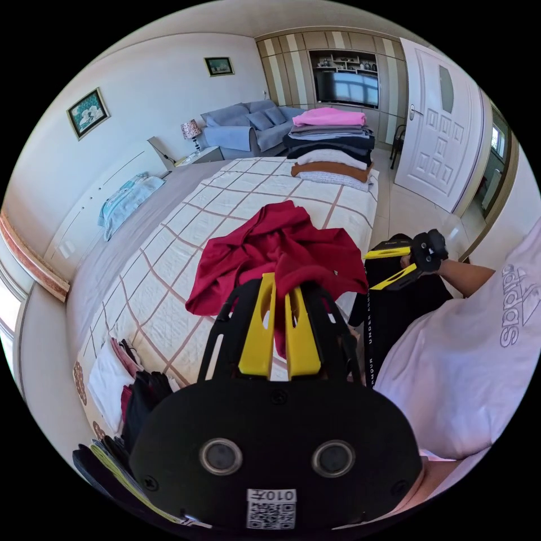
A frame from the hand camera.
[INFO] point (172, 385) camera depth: 0.272 m
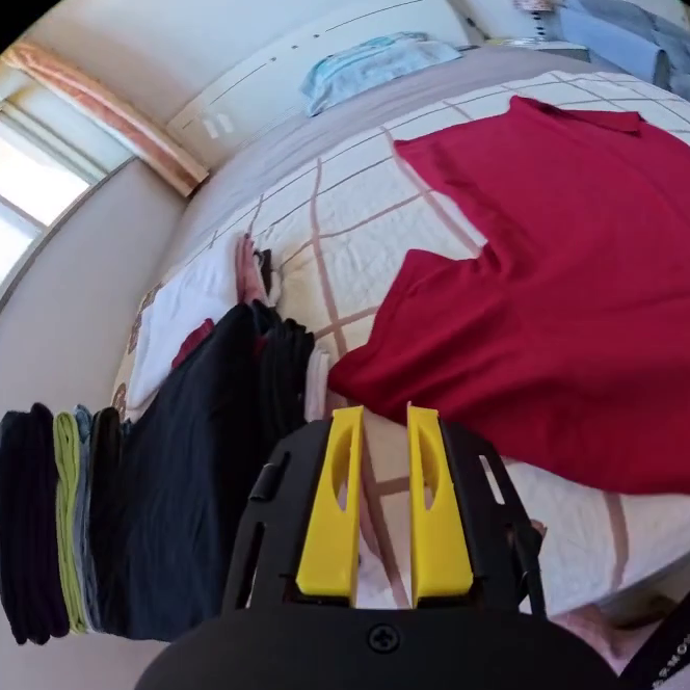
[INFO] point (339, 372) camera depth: 0.273 m
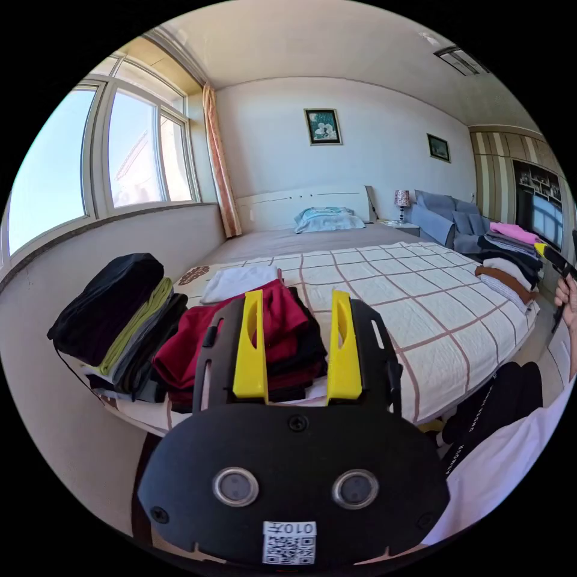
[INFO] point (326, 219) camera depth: 1.739 m
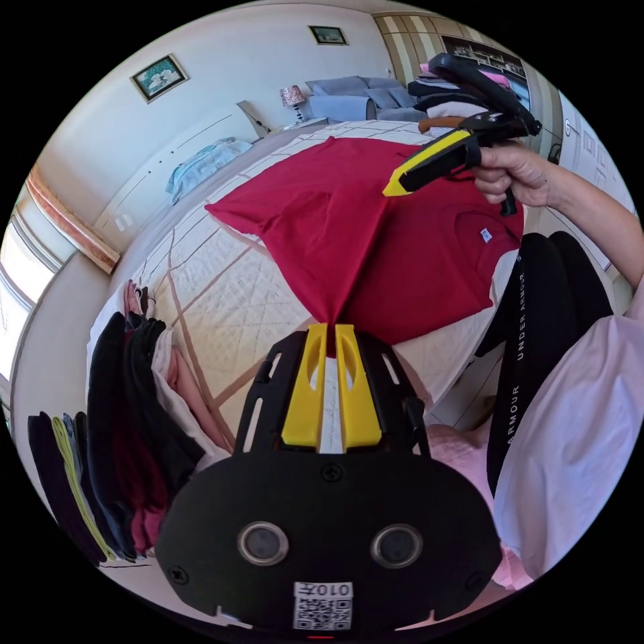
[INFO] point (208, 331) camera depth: 0.230 m
